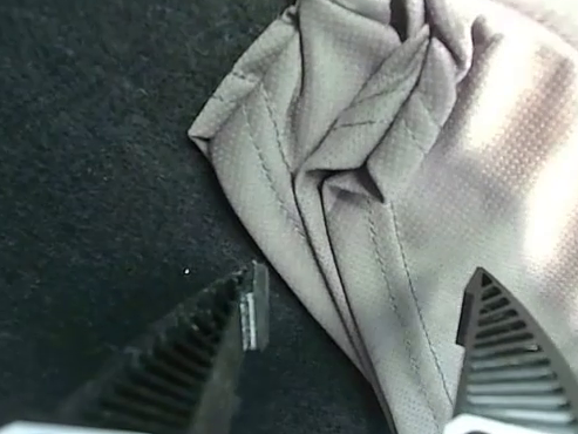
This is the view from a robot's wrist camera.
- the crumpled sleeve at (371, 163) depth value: 13.7 centimetres
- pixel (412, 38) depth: 12.6 centimetres
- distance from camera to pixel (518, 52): 12.8 centimetres
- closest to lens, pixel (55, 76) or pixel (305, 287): pixel (55, 76)
